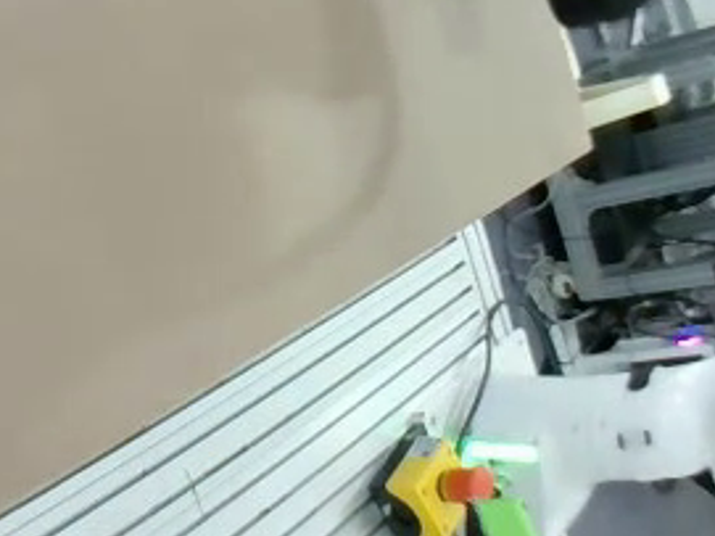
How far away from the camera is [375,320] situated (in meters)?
0.949

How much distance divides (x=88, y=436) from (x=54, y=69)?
20.8 cm

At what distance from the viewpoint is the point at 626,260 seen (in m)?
2.960

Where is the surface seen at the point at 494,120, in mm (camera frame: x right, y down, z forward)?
(134, -140, 910)

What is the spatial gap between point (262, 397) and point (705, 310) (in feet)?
8.415

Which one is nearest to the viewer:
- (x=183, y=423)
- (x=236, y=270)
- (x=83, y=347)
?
(x=83, y=347)

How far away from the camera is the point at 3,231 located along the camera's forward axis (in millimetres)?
479

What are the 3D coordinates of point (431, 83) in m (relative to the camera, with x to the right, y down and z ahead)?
(0.067, -0.161, 0.831)

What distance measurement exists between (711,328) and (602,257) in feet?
1.628

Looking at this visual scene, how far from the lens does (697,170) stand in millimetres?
2663

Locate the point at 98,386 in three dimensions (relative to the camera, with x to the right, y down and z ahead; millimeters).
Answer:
(-142, 66, 516)

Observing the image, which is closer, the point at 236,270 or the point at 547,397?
the point at 236,270

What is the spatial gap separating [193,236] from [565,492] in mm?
577

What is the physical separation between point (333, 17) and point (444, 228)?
0.663 feet

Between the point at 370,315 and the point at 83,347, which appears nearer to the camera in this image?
the point at 83,347

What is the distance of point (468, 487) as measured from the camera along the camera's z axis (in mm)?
878

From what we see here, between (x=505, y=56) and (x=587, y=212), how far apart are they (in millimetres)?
1919

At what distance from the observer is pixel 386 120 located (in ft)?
2.524

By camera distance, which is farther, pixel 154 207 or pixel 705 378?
pixel 705 378

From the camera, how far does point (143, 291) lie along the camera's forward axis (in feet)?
1.804

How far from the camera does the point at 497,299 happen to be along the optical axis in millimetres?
1132

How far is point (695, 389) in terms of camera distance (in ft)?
2.952

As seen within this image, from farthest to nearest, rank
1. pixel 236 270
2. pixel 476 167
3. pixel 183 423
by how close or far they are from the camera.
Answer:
pixel 476 167
pixel 183 423
pixel 236 270
